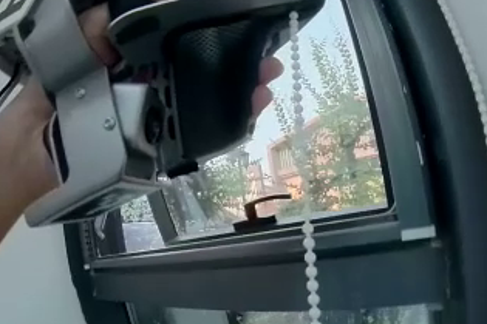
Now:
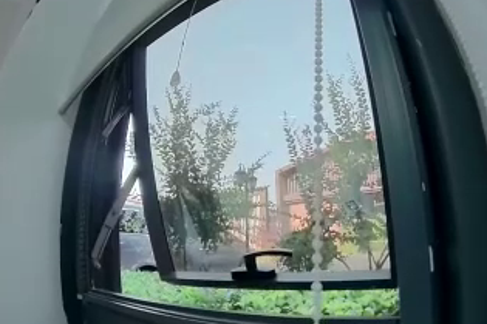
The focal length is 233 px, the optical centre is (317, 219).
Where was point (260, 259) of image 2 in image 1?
[260, 206]
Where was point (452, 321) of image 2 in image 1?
[447, 208]
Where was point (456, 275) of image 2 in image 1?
[443, 158]
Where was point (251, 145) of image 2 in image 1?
hidden
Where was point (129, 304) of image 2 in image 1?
[136, 262]
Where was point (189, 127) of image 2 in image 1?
hidden
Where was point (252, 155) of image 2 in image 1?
hidden
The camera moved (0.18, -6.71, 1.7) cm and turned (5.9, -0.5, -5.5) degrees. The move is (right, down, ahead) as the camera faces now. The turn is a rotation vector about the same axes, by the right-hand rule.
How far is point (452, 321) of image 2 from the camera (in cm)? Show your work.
Match in image 1: (447, 208)
Lens distortion: too large to triangulate
Estimated depth ≈ 17.7 cm
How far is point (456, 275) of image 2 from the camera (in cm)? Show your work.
Match in image 1: (443, 158)
Lens distortion: too large to triangulate
Estimated depth ≈ 16.8 cm
